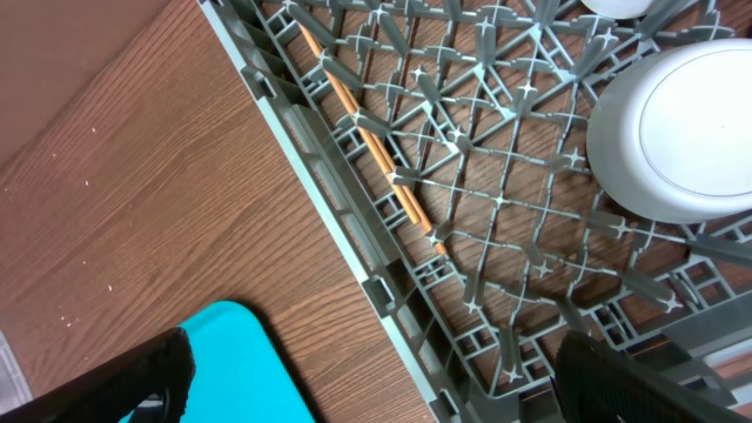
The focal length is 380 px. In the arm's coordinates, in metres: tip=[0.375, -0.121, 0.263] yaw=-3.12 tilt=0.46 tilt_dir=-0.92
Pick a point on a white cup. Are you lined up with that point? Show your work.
White cup: pixel (670, 127)
Going straight down, the gripper lands at: (454, 231)
Gap right in the image ≈ 0.119 m
Gap up in the image ≈ 0.072 m
Image right, in the arm's axes = (cos(yaw), sin(yaw)) = (cos(-3.12), sin(-3.12)) = (-1.000, -0.022)
Image up, in the arm's axes = (-sin(yaw), cos(yaw)) = (0.022, -1.000)
Move = gap right × image right + gap up × image up = 0.119 × (-1.000, -0.022) + 0.072 × (0.022, -1.000) = (-0.117, -0.075) m
Goal = tip + move = (0.375, -0.121) + (-0.117, -0.075) = (0.258, -0.196) m
Length of the move = √((-0.117)² + (-0.075)²) = 0.139 m
Lined up (within 0.02 m)? 0.139 ≥ 0.02, so no
